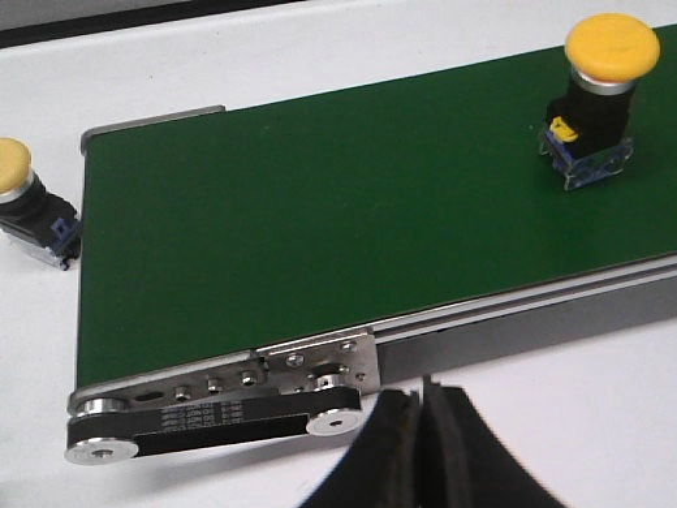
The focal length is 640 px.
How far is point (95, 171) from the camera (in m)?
0.339
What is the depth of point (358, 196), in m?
0.325
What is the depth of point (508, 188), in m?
0.323
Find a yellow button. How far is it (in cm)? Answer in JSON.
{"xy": [608, 46], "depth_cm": 26.8}
